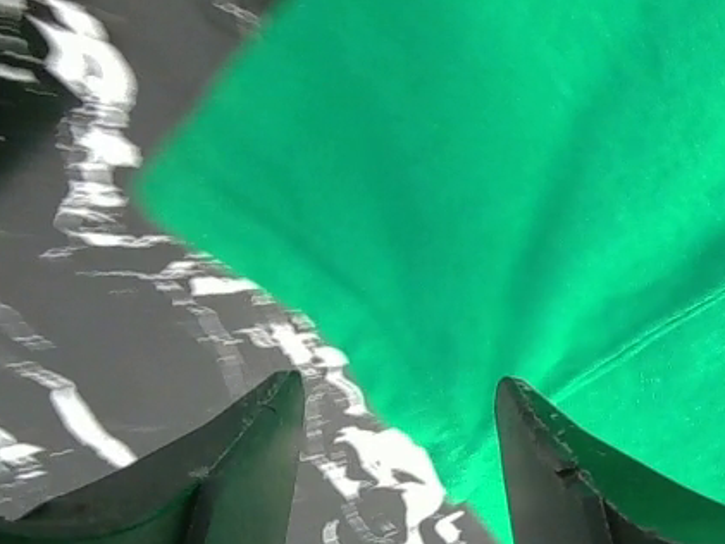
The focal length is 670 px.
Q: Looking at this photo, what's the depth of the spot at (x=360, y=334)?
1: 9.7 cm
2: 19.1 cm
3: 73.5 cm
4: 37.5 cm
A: 2
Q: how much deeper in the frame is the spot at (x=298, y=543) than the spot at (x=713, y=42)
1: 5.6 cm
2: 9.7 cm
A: 2
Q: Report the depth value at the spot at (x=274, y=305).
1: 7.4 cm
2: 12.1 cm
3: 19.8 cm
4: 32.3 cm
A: 3
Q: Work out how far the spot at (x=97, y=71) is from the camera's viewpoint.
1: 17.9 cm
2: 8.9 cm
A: 1
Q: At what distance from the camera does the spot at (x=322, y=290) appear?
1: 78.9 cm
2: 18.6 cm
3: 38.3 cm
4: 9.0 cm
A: 2
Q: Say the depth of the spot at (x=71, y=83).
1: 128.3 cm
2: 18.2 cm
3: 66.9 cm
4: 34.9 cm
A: 2
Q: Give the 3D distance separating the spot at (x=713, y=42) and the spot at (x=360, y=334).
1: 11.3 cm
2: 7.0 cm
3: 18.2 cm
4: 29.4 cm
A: 1
